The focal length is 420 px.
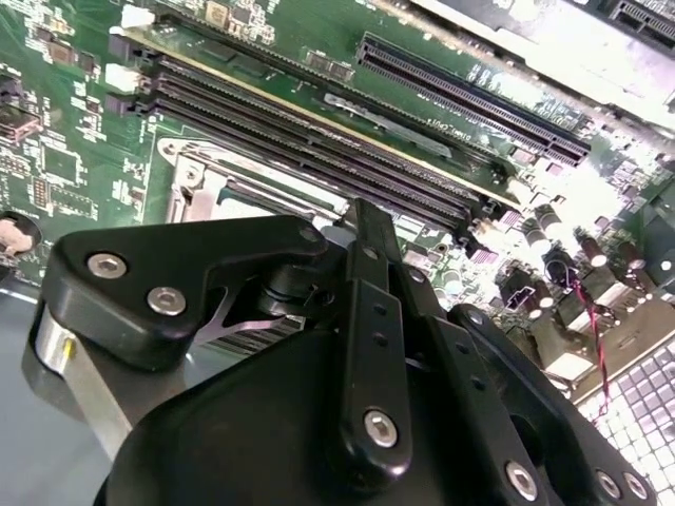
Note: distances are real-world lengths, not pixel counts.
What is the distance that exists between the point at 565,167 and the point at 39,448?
0.837 feet

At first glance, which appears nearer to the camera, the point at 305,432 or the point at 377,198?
the point at 305,432

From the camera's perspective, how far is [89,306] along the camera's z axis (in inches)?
2.69

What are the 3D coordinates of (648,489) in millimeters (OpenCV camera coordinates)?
(62, 48, 83)

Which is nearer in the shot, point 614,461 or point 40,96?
point 614,461

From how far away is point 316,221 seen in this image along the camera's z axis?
0.183 metres

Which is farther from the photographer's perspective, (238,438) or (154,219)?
(154,219)

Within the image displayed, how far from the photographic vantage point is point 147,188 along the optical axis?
0.618 feet

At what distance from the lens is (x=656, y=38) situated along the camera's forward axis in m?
0.129

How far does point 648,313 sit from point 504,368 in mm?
111

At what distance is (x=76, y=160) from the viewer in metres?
0.184

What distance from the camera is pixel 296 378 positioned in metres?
0.076

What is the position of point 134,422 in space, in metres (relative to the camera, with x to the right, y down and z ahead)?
(-0.032, 0.027, 0.065)

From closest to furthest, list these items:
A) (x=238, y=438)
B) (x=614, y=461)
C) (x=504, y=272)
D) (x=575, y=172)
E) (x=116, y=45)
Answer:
(x=238, y=438), (x=614, y=461), (x=116, y=45), (x=575, y=172), (x=504, y=272)

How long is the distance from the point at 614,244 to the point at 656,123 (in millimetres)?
116

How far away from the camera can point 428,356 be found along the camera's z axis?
9.6cm

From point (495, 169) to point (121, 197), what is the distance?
164 mm

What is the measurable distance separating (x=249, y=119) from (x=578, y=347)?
0.175 metres

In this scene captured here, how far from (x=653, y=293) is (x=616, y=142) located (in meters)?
0.068

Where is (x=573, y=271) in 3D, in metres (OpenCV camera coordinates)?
(0.101, 0.009, 0.177)

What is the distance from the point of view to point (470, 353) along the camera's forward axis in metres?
0.094

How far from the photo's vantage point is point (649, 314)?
0.571ft

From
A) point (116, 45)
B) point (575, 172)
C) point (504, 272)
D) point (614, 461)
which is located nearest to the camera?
point (614, 461)
